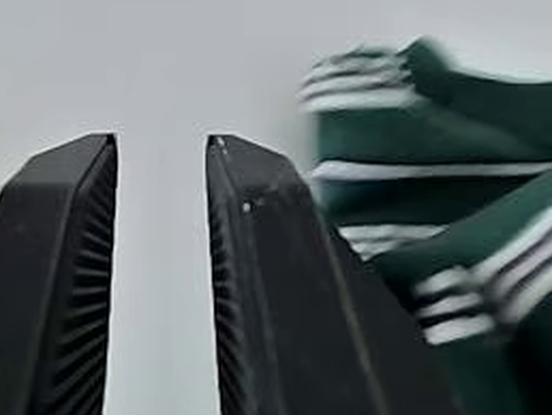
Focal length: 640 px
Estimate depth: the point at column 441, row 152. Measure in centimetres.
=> 17.0
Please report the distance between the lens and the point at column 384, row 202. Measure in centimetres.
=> 15.6
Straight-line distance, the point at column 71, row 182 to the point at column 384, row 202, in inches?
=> 3.8
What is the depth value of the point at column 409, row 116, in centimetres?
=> 17.2
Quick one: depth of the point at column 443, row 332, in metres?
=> 0.143
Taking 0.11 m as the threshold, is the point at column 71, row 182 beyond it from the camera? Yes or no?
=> No.
